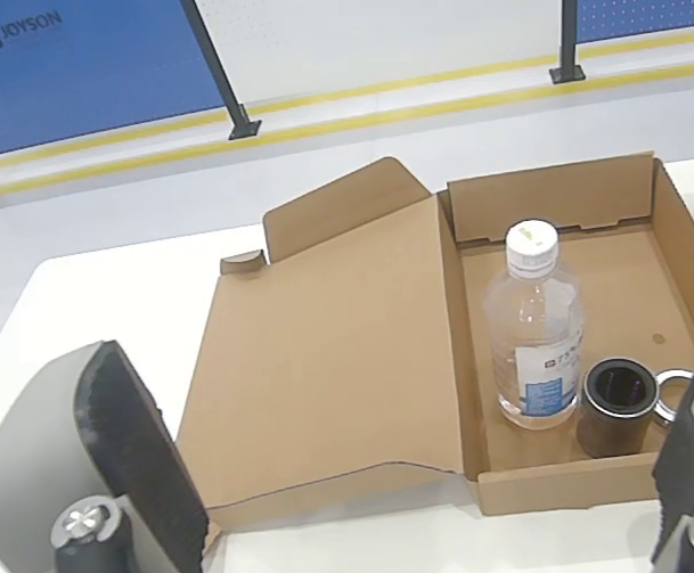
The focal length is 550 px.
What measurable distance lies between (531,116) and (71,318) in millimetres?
1979

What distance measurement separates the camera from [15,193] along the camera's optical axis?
9.513ft

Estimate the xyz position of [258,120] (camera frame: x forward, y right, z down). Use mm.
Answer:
(2738, -414, -781)

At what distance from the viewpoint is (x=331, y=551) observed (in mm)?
399

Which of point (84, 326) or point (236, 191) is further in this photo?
point (236, 191)

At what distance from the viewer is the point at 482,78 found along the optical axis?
2494mm

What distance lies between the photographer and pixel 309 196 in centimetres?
59.1

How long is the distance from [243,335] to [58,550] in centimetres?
48.7

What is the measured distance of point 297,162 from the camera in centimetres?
239.4

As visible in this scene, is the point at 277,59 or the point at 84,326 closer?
the point at 84,326

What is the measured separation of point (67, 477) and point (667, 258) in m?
0.538

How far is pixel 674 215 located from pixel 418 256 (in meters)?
0.238

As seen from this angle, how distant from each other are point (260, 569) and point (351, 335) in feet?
0.670

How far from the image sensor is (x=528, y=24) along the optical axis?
91.00 inches

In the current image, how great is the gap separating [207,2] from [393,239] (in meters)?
2.247

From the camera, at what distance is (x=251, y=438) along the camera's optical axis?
46.5 centimetres

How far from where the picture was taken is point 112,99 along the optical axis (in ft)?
9.058

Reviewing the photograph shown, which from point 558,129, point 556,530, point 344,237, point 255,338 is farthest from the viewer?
point 558,129

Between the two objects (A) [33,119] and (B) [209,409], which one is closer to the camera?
(B) [209,409]

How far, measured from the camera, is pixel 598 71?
2.302 metres

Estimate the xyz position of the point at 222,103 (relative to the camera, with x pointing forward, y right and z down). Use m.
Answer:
(2.712, -0.572, -0.847)

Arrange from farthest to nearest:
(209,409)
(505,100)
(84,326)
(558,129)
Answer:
(505,100), (558,129), (84,326), (209,409)

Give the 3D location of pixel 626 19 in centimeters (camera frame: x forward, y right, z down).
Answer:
(224.5, 115.6, -111.5)
